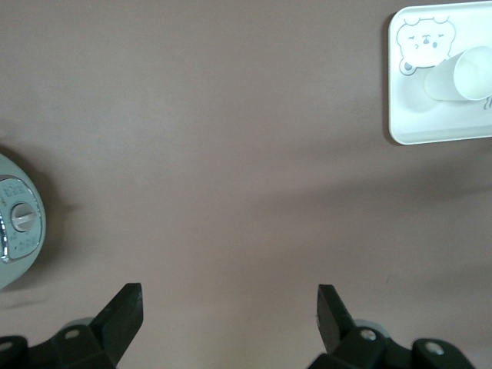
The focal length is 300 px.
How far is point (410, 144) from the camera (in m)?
0.514
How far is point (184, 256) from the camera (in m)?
0.534
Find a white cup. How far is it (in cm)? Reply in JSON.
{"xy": [462, 78], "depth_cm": 48.6}
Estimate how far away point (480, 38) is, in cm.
50.3
